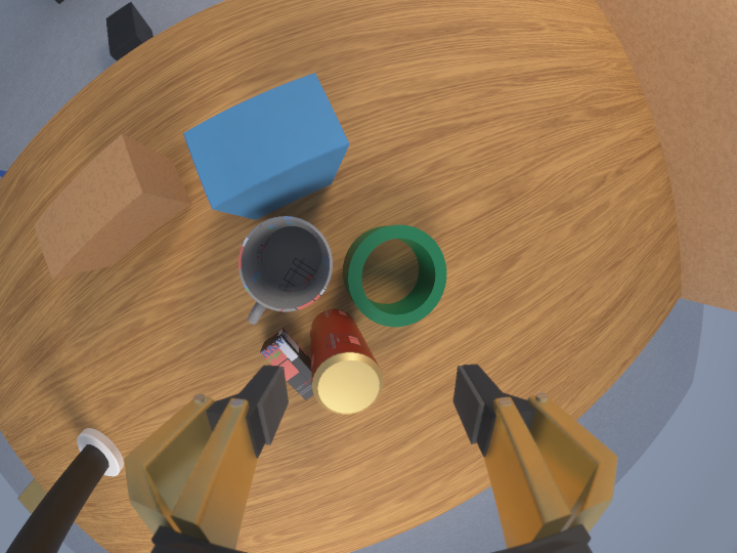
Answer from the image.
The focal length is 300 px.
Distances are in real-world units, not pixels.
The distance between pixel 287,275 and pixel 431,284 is 153 mm.
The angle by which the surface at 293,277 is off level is 0°.
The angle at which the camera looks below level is 76°.
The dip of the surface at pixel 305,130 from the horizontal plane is 0°.
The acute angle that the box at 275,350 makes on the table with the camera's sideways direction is 54°.
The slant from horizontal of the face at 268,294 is 88°.
